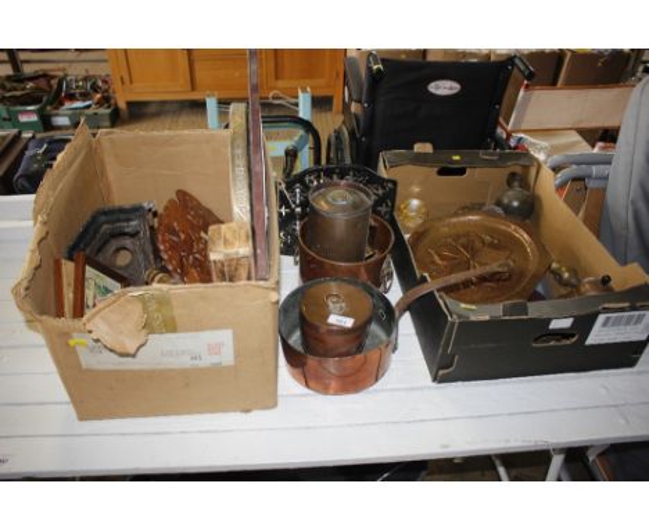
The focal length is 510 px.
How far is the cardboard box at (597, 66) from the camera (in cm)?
259.2
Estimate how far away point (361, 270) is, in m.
1.063
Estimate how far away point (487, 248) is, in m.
1.141
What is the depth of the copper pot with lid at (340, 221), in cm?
103.6
